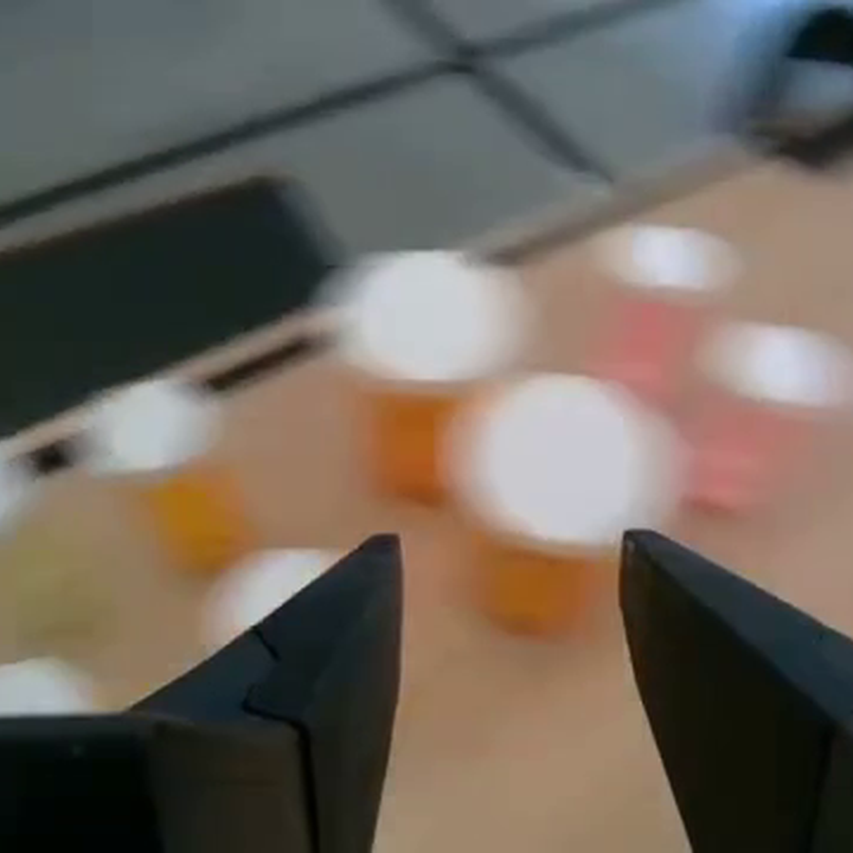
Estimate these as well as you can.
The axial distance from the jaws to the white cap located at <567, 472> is 57 mm.
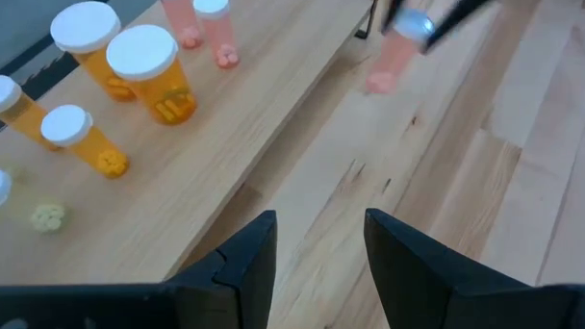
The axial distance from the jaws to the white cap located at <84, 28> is 140 mm.
